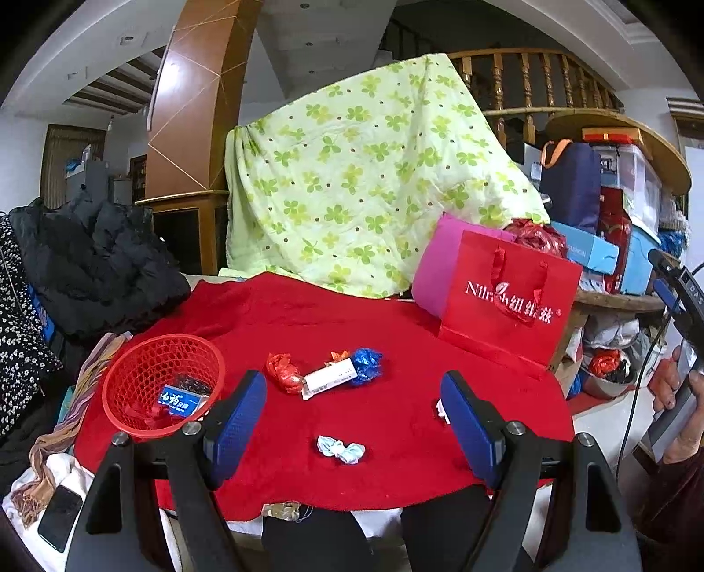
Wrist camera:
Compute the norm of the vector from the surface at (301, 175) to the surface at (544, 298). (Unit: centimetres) 114.4
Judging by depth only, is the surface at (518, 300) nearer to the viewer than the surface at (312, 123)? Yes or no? Yes.
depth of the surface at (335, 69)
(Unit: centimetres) 291.7
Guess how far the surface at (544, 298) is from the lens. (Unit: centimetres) 56.2
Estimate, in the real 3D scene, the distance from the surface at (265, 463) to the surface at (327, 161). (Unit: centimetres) 125.4
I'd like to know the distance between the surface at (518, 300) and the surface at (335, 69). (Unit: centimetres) 421.2
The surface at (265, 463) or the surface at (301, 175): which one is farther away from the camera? surface at (301, 175)
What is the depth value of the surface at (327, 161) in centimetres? 118.9
